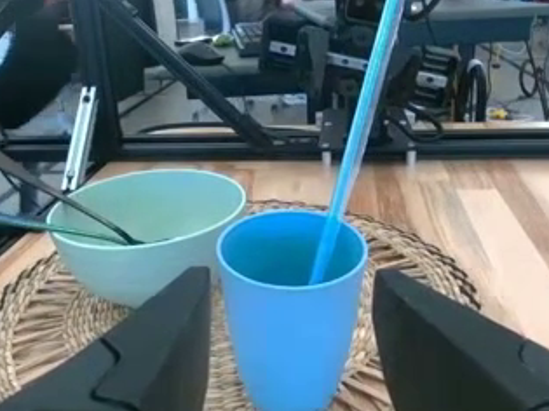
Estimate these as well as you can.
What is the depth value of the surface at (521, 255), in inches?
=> 19.9 inches
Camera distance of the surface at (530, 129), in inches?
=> 31.2 inches
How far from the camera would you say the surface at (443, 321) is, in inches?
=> 3.3 inches
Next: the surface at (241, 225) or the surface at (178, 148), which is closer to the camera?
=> the surface at (241, 225)
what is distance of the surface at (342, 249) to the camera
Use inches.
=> 12.1 inches
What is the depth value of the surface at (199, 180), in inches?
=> 19.1 inches
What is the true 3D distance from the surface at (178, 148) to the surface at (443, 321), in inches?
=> 29.0 inches
